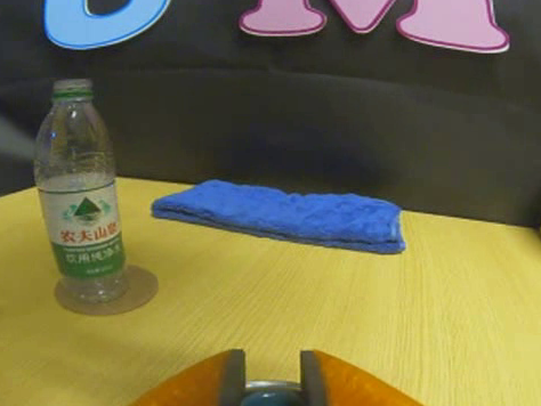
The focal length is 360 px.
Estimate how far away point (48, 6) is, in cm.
52.1
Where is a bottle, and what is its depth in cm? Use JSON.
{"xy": [72, 155], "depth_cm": 23.5}
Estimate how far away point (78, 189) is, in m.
0.246
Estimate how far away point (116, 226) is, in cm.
28.6
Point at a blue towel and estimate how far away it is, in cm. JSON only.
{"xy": [346, 221], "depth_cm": 48.3}
